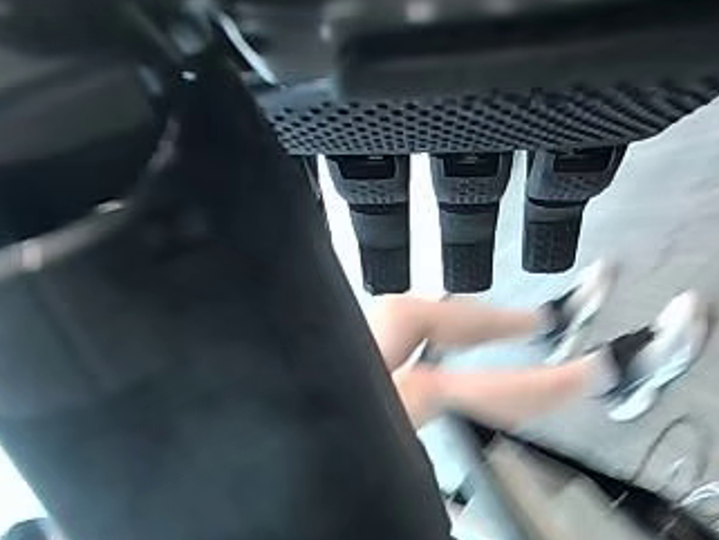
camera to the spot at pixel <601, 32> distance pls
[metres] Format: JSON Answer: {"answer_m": 0.054}
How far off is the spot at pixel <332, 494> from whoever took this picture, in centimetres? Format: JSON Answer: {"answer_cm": 6.4}
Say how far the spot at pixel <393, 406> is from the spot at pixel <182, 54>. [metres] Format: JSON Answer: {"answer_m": 0.039}
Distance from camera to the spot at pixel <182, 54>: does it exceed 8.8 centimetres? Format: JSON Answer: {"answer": false}
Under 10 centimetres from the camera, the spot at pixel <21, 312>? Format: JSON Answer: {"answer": true}
